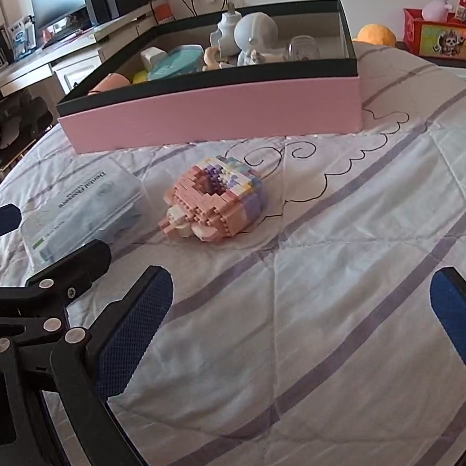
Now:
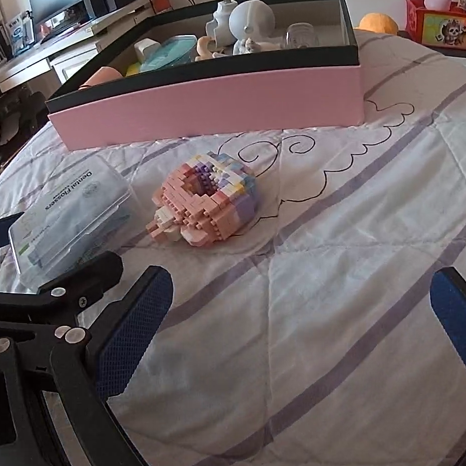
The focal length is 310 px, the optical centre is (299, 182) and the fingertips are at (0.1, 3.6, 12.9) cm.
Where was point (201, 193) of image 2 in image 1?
[212, 193]
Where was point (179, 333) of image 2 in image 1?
[189, 322]
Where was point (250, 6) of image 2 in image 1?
[254, 18]
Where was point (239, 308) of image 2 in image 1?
[246, 298]
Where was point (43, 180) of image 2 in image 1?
[52, 182]
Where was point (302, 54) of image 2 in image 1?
[304, 65]
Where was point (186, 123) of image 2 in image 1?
[193, 129]
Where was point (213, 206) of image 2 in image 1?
[223, 204]
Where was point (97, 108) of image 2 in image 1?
[106, 113]
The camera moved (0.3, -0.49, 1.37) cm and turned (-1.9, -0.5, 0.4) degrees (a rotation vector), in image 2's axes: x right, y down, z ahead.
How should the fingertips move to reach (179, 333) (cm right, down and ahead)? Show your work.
In image 1: (189, 322)
Lens distortion: too large to triangulate
Depth by eye ≈ 12.0 cm
Right of the camera ≈ -5.4 cm
Down from the camera ≈ 6.8 cm
Offset = (right, down, depth) - fingertips = (-5.4, 6.8, 12.0) - (0.1, 3.6, 12.9) = (-5.5, 3.2, -0.9) cm
Between the fingers? no
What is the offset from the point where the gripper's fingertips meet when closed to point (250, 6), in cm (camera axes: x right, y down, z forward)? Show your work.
In image 1: (254, 18)
Lens distortion: too large to triangulate
Depth by eye ≈ 24.3 cm
Right of the camera ≈ -4.4 cm
Down from the camera ≈ -15.9 cm
Offset = (right, down, depth) - fingertips = (-4.4, -15.9, 24.3) - (0.1, 3.6, 12.9) = (-4.5, -19.5, 11.4) cm
Between the fingers? no
